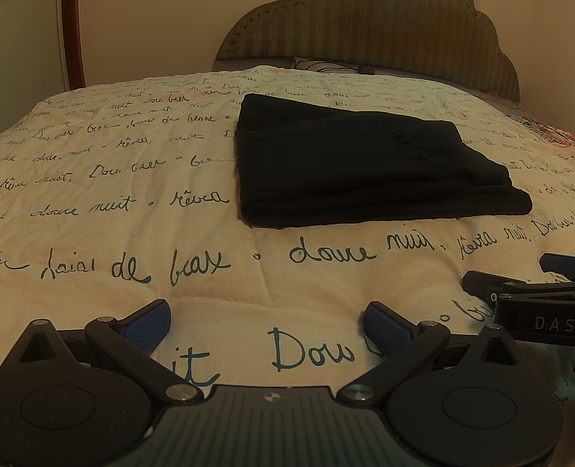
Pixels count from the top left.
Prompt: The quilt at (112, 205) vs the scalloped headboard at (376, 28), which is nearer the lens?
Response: For the quilt at (112, 205) versus the scalloped headboard at (376, 28), closer to the camera is the quilt.

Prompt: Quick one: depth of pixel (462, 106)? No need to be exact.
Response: Pixel (462, 106) lies at roughly 59 centimetres from the camera.

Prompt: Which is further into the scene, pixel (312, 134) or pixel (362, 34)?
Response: Of pixel (312, 134) and pixel (362, 34), the one sitting further away is pixel (362, 34).

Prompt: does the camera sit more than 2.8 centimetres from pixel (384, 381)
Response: Yes.

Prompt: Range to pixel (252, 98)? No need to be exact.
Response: Pixel (252, 98) sits 34 centimetres from the camera.

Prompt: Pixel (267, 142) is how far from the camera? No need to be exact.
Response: From the viewpoint of this photo, pixel (267, 142) is 26 centimetres away.

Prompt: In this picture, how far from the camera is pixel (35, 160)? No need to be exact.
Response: Measured from the camera, pixel (35, 160) is 26 centimetres away.

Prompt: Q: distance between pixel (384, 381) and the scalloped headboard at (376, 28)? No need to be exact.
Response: The estimated distance from the scalloped headboard at (376, 28) to pixel (384, 381) is 172 centimetres.

